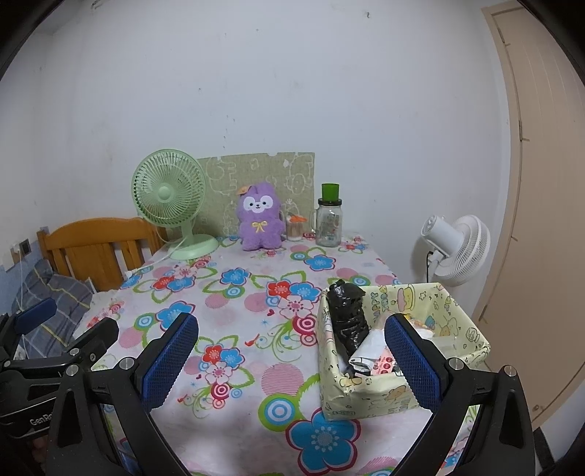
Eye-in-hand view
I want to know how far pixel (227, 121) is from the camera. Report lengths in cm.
Approximately 63.4 cm.
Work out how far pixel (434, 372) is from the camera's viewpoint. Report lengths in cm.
Approximately 6.1 cm.
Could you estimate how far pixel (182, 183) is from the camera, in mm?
Approximately 507 mm.
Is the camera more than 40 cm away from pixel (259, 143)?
Yes.
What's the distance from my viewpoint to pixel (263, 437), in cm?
Approximately 19.0 cm.
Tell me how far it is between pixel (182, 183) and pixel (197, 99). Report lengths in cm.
Approximately 35.6 cm.
